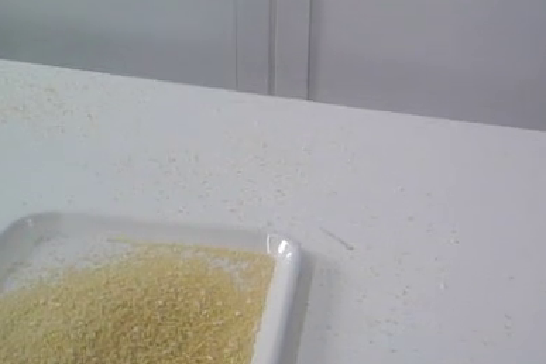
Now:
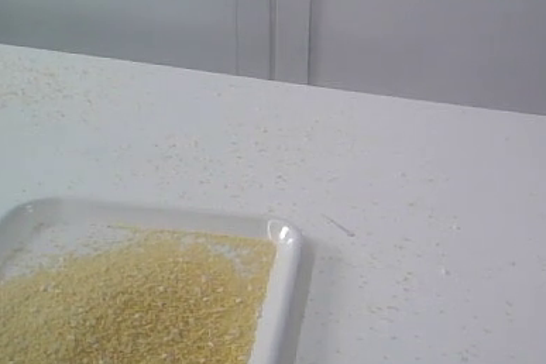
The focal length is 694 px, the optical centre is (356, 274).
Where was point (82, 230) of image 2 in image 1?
[82, 244]
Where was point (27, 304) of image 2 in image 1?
[27, 317]
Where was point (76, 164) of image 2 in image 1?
[77, 178]
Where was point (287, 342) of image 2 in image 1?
[285, 355]
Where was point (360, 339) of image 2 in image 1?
[359, 352]
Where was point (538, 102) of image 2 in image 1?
[535, 117]
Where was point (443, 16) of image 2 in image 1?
[441, 32]
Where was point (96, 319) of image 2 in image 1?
[95, 332]
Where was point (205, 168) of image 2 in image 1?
[204, 182]
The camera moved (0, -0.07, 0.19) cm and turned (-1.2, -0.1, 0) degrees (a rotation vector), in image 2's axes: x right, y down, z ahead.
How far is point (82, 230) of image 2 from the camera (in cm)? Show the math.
In image 1: (82, 244)
Lens distortion: small
Corrected for the turn = (82, 244) rotated by (1.2, 0.1, 0) degrees = (83, 229)
Parallax in x = 83 - 82 = 1 px, too small to triangulate
Estimated depth ≈ 46.4 cm
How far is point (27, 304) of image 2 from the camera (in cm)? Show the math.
In image 1: (27, 317)
Lens distortion: small
Corrected for the turn = (27, 317) rotated by (1.2, 0.1, 0) degrees = (29, 302)
Parallax in x = 29 - 27 = 2 px, too small to triangulate
Estimated depth ≈ 39.2 cm
